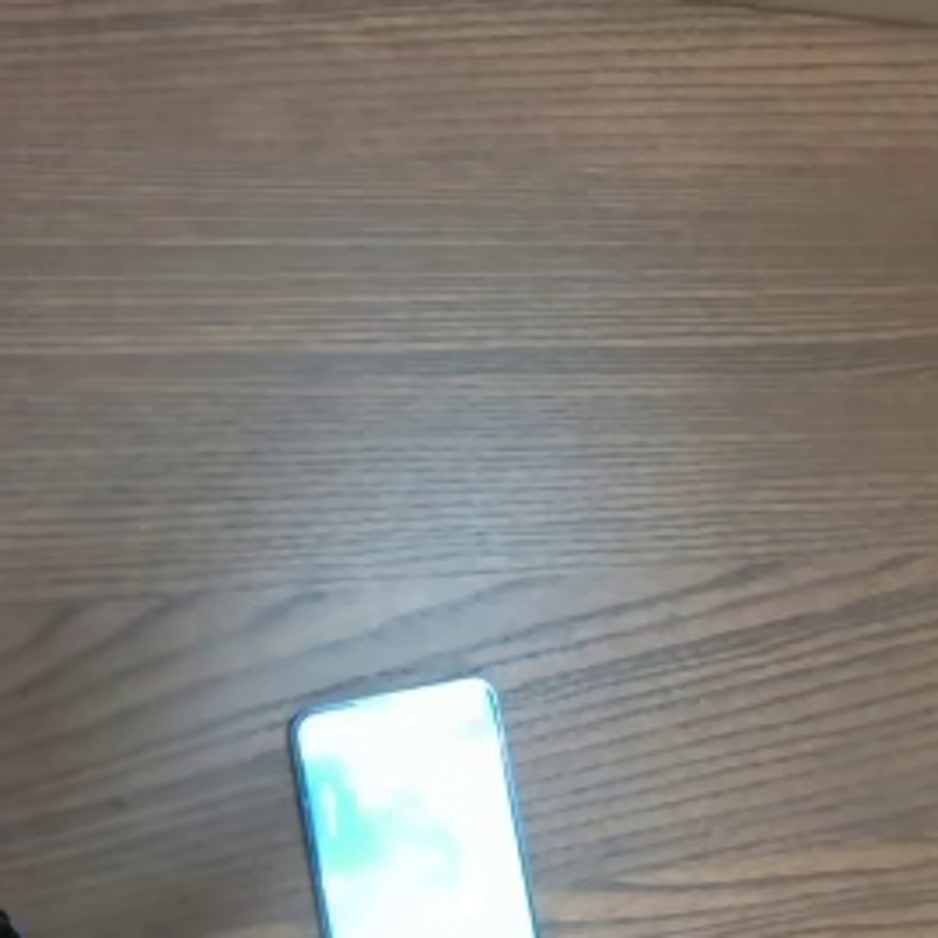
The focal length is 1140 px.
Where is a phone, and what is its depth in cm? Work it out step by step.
Position in the image: (397, 757)
Opposite edges: (326, 934), (526, 899)
Size in pixels = sqrt((526 - 326)^2 + (934 - 899)^2) = 203 px
Real size: about 7.2 cm
Distance = focal length * real size / size in pixels = 1140 * 7.2 / 203 = 40.4 cm
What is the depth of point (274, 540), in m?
0.42
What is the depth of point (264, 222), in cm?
43.8
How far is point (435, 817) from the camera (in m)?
0.42
